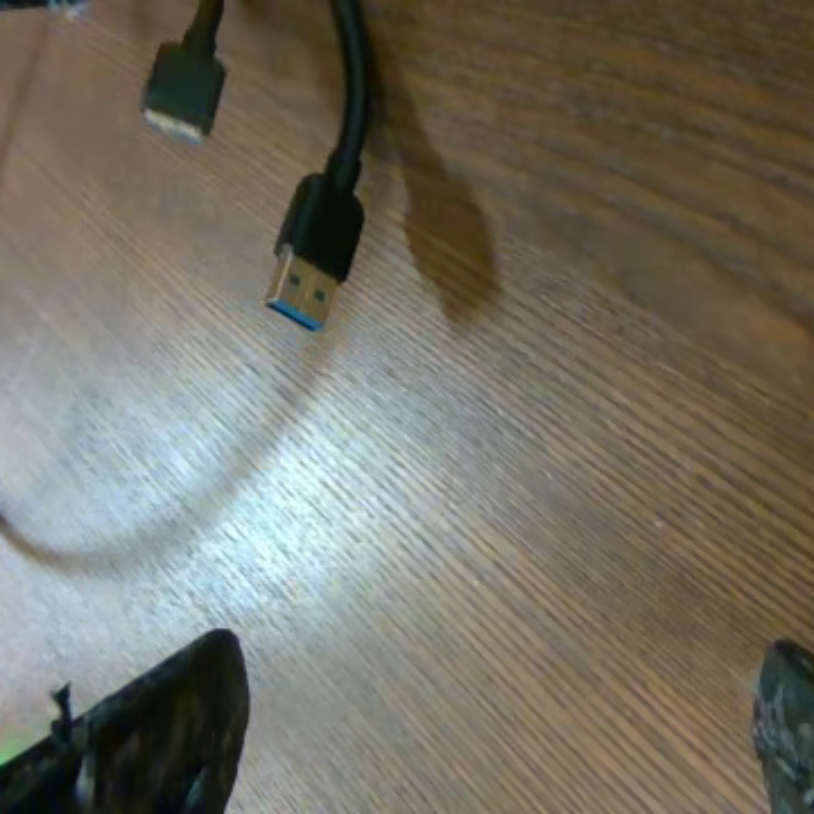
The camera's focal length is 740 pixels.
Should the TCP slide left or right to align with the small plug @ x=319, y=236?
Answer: Left
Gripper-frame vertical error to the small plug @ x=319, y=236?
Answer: Up 3.8 centimeters
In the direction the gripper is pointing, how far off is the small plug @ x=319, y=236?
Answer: About 8.9 centimeters
